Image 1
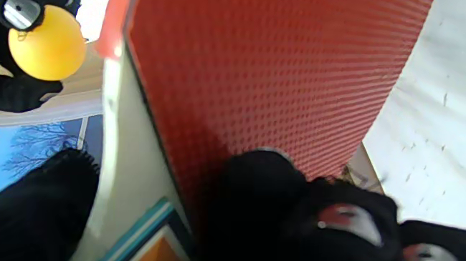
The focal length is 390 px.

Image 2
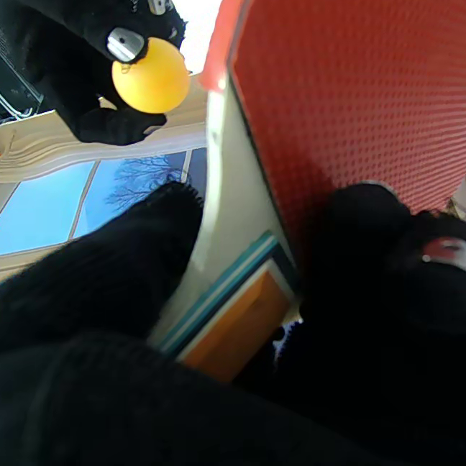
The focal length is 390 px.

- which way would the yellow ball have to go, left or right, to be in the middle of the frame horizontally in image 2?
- right
